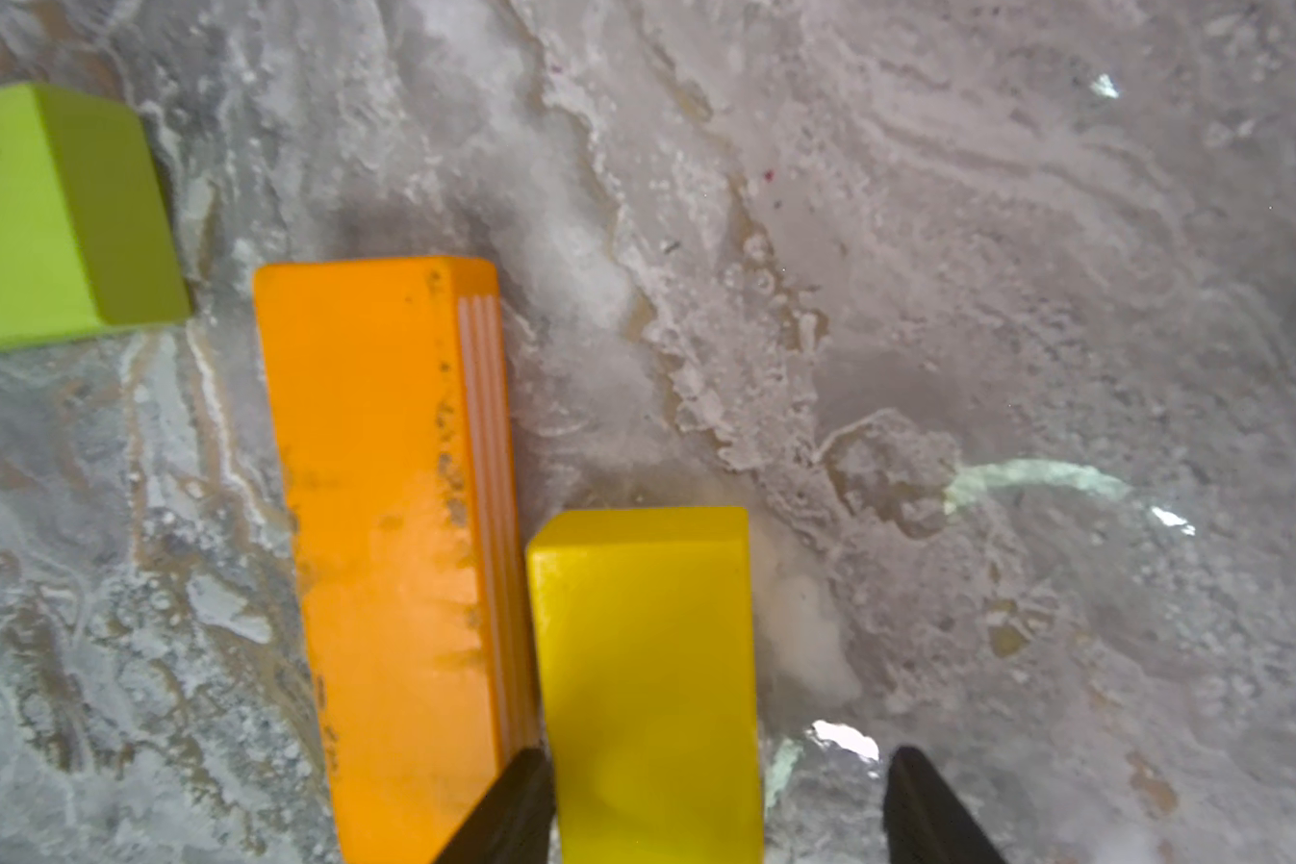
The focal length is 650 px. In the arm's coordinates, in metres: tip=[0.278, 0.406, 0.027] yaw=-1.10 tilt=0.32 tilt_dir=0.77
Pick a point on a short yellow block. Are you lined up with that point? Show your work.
Short yellow block: at (645, 702)
Where the gripper would land: (714, 788)
Error right in the picture: about -0.010 m
Error up in the picture: about 0.014 m
Picture right, in the arm's axes = (cos(yaw), sin(yaw)) = (cos(-1.10), sin(-1.10)) = (0.454, -0.891)
Picture up, in the arm's axes = (-sin(yaw), cos(yaw)) = (0.891, 0.454)
Move = error right * picture right + error up * picture up = -0.010 * (0.454, -0.891) + 0.014 * (0.891, 0.454) = (0.008, 0.015) m
Target = tip + move = (0.278, 0.406) + (0.008, 0.015) = (0.286, 0.421) m
Distance to move = sqrt(0.008^2 + 0.015^2) = 0.017 m
Lined up (within 0.02 m)? 0.017 < 0.02, so yes
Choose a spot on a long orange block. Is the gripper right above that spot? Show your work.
Long orange block: at (384, 551)
Where the gripper would land: (714, 788)
Error right in the picture: about -0.046 m
Error up in the picture: about 0.033 m
Picture right, in the arm's axes = (cos(yaw), sin(yaw)) = (cos(-1.10), sin(-1.10)) = (0.454, -0.891)
Picture up, in the arm's axes = (-sin(yaw), cos(yaw)) = (0.891, 0.454)
Move = error right * picture right + error up * picture up = -0.046 * (0.454, -0.891) + 0.033 * (0.891, 0.454) = (0.009, 0.056) m
Target = tip + move = (0.278, 0.406) + (0.009, 0.056) = (0.287, 0.462) m
Distance to move = sqrt(0.009^2 + 0.056^2) = 0.057 m
Lined up (within 0.02 m)? 0.057 >= 0.02, so no
